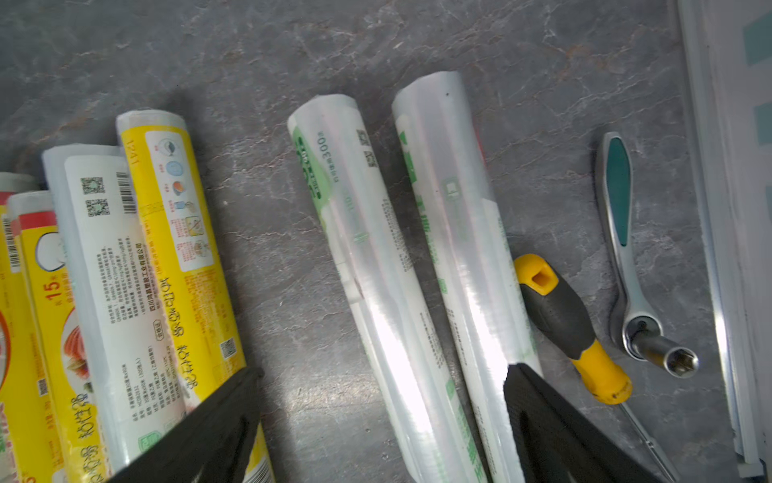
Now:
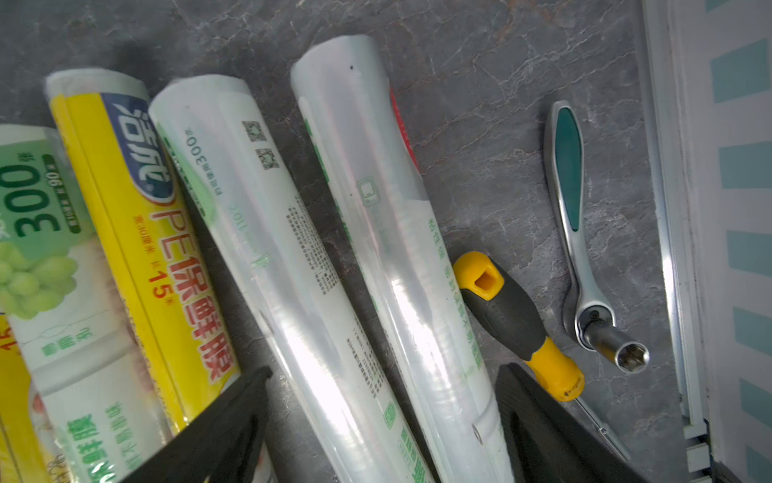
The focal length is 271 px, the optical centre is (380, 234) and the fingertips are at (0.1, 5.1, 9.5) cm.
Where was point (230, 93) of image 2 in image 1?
[350, 108]
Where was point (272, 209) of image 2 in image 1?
[371, 198]
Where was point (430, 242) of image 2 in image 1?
[497, 236]
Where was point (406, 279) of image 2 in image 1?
[473, 265]
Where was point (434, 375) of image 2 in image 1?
[490, 353]
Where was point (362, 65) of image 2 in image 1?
[455, 93]
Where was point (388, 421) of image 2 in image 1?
[449, 393]
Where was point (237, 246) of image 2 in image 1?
[340, 224]
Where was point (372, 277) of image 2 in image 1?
[445, 260]
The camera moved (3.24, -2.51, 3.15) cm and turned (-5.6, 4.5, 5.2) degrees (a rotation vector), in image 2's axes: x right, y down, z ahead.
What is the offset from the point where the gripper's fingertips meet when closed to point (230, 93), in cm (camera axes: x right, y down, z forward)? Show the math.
Same point in image 1: (350, 108)
Lens distortion: small
Without the rotation = (350, 108) rotated by (5.6, -4.5, -5.2) degrees = (313, 77)
Disparity in x = 313 − 230 = 83 px
Pixels from centre = 313 − 380 = -67 px
Depth = (focal length × move right − pixels from centre × move ahead) / disparity = (271 × 3.24 − (-67) × 3.15) / 83 = (878.04 − (-211.05)) / 83 = 1089.09 / 83 = 13.1 cm
Right of the camera ≈ -7.2 cm
Down from the camera ≈ -6.4 cm
From the fingertips = (right, down, depth) − fingertips = (-7.2, -6.4, 13.1) − (0.1, 5.1, 9.5) = (-7.3, -11.5, 3.6) cm
Between the fingers? no
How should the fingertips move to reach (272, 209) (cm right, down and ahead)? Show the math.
Same point in image 1: (371, 198)
Lens distortion: small
Without the rotation = (371, 198) rotated by (5.6, -4.5, -5.2) degrees = (345, 172)
Disparity in x = 345 − 272 = 73 px
Pixels from centre = 345 − 380 = -35 px
Depth = (focal length × move right − pixels from centre × move ahead) / disparity = (271 × 3.24 − (-35) × 3.15) / 73 = (878.04 − (-110.25)) / 73 = 988.29 / 73 = 13.5 cm
Right of the camera = (x − centre x) × depth / focal length = (272 − 380) × 13.5 / 271 = -5.4 cm
Down from the camera = (y − centre y) × depth / focal length = (209 − 234) × 13.5 / 271 = -1.2 cm
From the fingertips = (right, down, depth) − fingertips = (-5.4, -1.2, 13.5) − (0.1, 5.1, 9.5) = (-5.5, -6.3, 4.0) cm
Between the fingers? no
